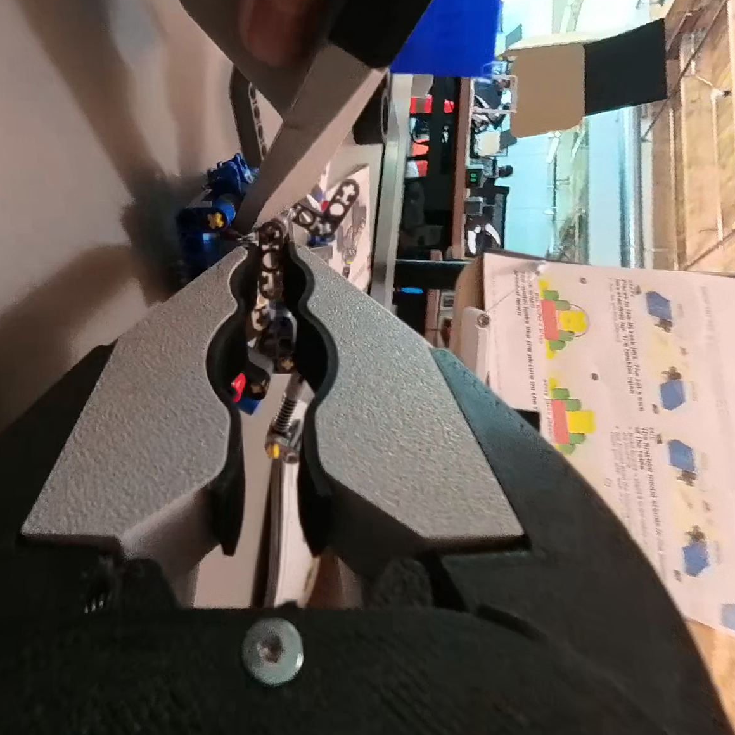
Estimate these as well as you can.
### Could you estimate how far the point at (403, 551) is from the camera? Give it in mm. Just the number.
70

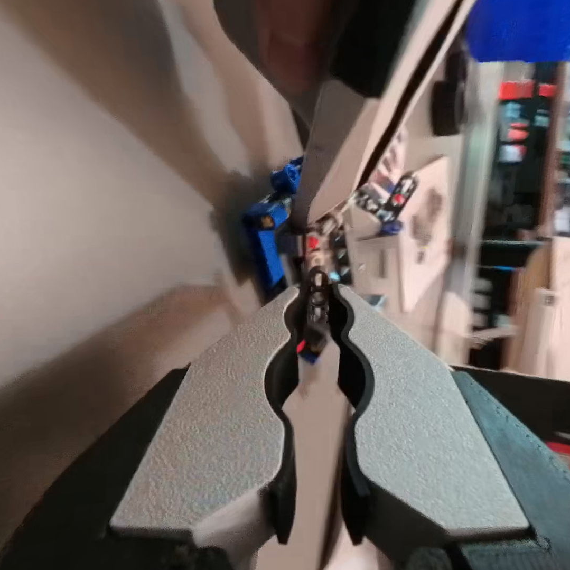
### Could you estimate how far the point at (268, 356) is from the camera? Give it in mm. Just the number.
97

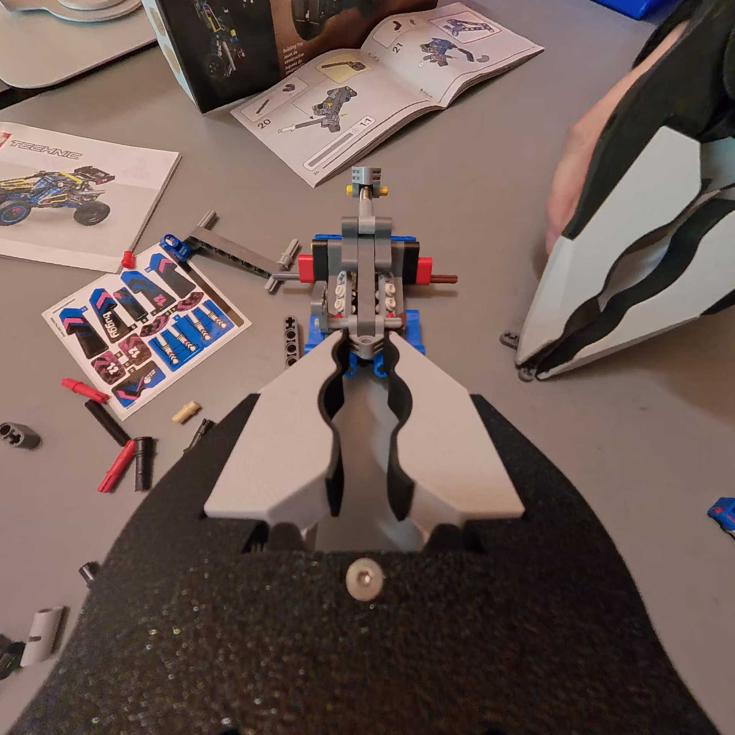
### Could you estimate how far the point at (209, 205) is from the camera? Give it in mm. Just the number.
205

